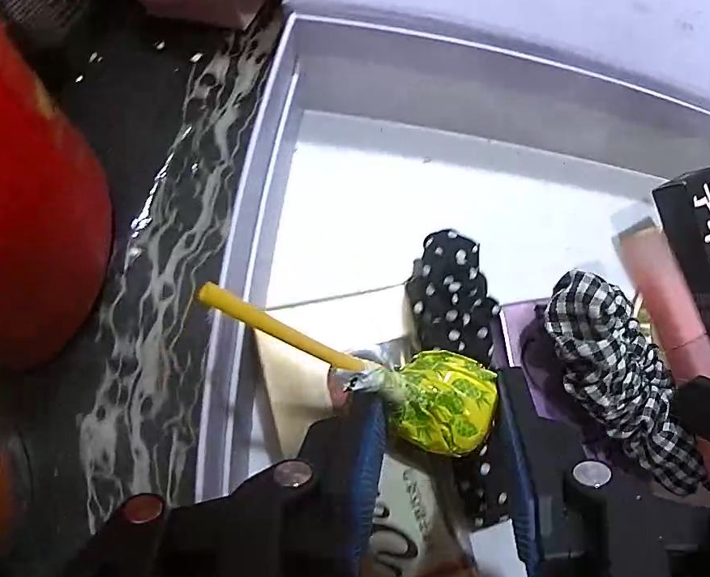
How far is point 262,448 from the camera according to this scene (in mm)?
161

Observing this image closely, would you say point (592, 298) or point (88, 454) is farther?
point (88, 454)

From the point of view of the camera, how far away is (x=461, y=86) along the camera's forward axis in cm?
15.8

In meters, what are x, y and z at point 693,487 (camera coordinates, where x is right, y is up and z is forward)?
(0.109, -0.070, 0.129)

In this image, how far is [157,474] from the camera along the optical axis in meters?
0.16

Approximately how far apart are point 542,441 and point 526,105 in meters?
0.12

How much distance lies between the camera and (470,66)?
0.15 m

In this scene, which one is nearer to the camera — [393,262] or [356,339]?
[356,339]

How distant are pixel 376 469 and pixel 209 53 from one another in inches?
7.24

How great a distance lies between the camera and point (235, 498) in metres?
0.08

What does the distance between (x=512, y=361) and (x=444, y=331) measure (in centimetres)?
2.7

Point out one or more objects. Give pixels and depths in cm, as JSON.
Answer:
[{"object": "dotted scrunchie", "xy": [451, 286], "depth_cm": 15.0}, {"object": "gold packet", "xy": [415, 562], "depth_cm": 12.2}, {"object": "green lollipop", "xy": [439, 403], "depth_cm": 10.6}]

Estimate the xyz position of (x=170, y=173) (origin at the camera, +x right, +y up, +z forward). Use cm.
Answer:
(-7.4, 4.4, 18.5)

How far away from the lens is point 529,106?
0.16m

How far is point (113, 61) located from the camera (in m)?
0.19

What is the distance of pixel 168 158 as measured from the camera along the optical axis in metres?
0.19

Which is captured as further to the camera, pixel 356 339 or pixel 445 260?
pixel 445 260

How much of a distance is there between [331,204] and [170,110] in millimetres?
83
